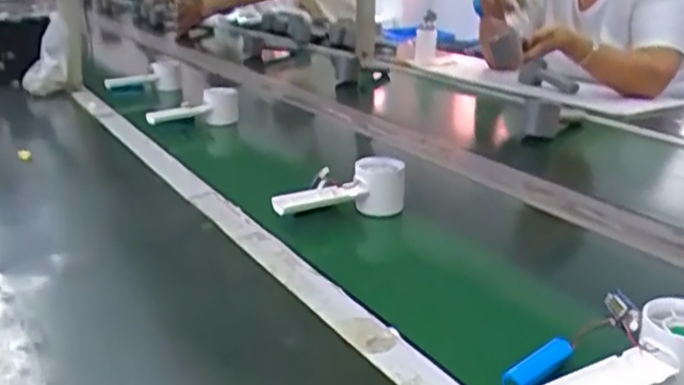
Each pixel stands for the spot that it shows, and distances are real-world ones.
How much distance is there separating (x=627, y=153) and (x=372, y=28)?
0.676m

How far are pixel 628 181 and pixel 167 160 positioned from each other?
94.2 cm

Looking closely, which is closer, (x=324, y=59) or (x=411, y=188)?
(x=411, y=188)

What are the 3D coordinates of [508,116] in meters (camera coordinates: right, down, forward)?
(0.388, -0.177, 1.625)

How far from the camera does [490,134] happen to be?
1.636m

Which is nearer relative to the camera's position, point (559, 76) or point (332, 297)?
point (332, 297)

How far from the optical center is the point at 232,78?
1.537m

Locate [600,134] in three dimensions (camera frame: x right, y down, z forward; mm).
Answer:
(456, -102, 1233)

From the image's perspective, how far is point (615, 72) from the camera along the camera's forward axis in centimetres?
135.9

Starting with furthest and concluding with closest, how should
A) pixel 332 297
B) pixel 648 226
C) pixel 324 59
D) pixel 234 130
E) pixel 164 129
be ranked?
pixel 324 59 → pixel 234 130 → pixel 164 129 → pixel 648 226 → pixel 332 297

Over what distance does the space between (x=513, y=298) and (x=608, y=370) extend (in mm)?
990

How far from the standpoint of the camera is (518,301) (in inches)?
57.17

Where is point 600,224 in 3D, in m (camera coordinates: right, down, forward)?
(0.293, 0.037, 0.792)

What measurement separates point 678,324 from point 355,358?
0.233m

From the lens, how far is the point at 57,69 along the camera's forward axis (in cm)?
119.7

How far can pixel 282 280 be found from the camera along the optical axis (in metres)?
0.634

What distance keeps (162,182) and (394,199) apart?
0.290 m

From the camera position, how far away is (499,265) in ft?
4.601

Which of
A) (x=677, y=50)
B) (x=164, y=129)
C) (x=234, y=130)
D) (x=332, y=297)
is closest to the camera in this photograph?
(x=332, y=297)

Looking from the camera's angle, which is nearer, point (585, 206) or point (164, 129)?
point (585, 206)

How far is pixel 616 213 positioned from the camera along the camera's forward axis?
0.789 meters

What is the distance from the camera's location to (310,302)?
23.03 inches

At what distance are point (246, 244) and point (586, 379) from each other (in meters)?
0.356
